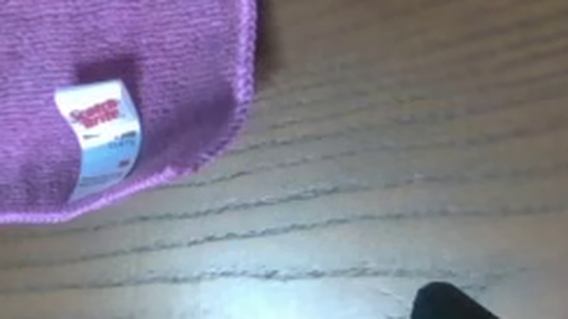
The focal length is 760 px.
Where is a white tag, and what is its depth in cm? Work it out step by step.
Pixel: (94, 105)
Endpoints: (93, 86), (109, 187)
Apparent size = sqrt((109 - 93)^2 + (187 - 86)^2) = 102 px
Physical size ≈ 3.0 cm
Depth = focal length * physical size / apparent size = 760 * 3.0 / 102 = 22.4 cm
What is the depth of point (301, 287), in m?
0.212
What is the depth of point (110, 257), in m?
0.230
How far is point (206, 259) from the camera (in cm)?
22.0
